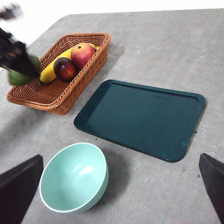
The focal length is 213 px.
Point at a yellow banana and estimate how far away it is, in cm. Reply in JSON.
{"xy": [50, 68], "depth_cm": 59.2}
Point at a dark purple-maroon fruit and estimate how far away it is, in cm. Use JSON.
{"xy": [64, 68], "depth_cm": 56.5}
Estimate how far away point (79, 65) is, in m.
0.576
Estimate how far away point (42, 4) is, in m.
0.947
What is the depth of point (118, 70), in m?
0.592
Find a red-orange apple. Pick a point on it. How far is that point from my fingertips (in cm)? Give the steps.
Where the fingertips would meet: at (122, 160), depth ≈ 12.3 cm
Red-orange apple: at (82, 53), depth ≈ 56.2 cm
Ahead = object depth - fingertip depth = 56.2 - 12.3 = 43.9 cm
Right of the fingertips ≈ -10.1 cm
Down from the fingertips ≈ -17.6 cm
Straight-line distance = sqrt(ahead^2 + right^2 + down^2) = sqrt(43.9^2 + (-10.1)^2 + (-17.6)^2) = 48.4 cm
